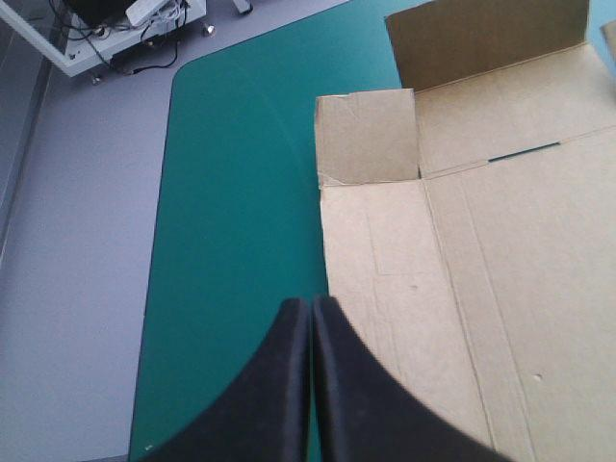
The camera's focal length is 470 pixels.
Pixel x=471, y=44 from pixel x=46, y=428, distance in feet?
around 5.3 ft
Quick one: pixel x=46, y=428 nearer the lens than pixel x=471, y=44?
no
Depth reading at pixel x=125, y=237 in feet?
around 5.7 ft
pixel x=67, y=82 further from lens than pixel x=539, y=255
yes
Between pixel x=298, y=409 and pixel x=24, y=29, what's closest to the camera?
pixel x=298, y=409
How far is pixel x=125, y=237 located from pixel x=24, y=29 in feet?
around 3.4 ft
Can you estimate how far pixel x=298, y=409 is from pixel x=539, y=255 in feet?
around 1.2 ft
